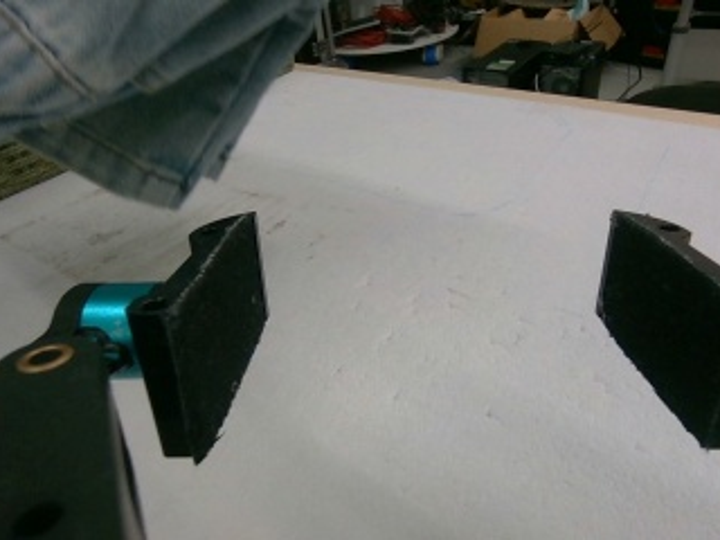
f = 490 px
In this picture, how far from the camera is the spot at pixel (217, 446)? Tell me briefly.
The range from the camera to the spot at pixel (217, 446) is 19.4 centimeters.

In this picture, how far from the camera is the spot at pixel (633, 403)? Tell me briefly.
The range from the camera to the spot at pixel (633, 403) is 18.2 centimeters.

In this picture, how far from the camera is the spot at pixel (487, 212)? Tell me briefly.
The range from the camera to the spot at pixel (487, 212) is 30.0 centimeters.

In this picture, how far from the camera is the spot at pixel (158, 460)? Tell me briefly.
The range from the camera to the spot at pixel (158, 460) is 19.3 centimeters.

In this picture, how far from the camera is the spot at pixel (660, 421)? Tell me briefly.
The range from the camera to the spot at pixel (660, 421) is 17.5 centimeters.

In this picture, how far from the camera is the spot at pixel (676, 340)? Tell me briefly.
The range from the camera to the spot at pixel (676, 340) is 8.3 centimeters.

